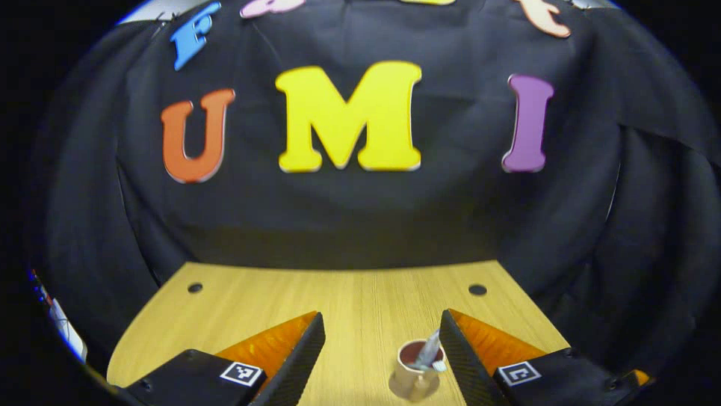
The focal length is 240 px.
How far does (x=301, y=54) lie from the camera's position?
0.931 feet

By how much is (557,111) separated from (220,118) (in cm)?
53.5

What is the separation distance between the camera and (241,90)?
0.302m

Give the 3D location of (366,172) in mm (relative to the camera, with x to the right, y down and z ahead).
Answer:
(8, -49, 333)

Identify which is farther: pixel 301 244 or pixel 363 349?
pixel 301 244

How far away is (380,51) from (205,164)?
32.6cm

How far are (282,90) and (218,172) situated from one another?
17.4 centimetres

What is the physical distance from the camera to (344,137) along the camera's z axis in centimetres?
32.1

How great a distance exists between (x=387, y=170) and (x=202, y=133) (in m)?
0.315

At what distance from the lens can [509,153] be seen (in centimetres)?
29.4

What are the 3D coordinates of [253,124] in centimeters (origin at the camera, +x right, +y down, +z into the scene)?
(-16.1, -13.4, 31.5)

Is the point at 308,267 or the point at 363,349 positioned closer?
the point at 363,349

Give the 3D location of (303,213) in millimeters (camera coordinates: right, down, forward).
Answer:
(-86, 17, 354)

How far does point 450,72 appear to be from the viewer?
0.888 feet

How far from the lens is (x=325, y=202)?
0.346 meters

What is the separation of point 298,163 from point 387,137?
13.1 cm

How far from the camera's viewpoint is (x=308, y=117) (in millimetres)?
314

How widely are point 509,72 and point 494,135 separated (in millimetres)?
120

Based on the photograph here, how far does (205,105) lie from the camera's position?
0.306 meters

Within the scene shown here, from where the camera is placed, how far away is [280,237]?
1.203 ft
